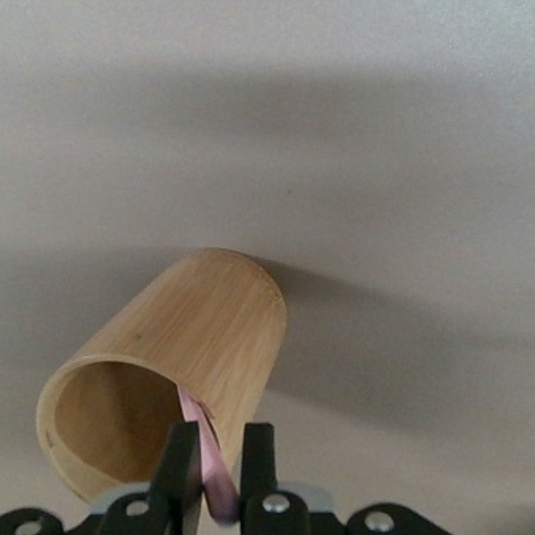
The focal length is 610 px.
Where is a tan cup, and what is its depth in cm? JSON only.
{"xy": [203, 330], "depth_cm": 26.4}
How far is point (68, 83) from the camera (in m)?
0.34
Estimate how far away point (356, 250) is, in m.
0.33
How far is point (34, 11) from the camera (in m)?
0.33
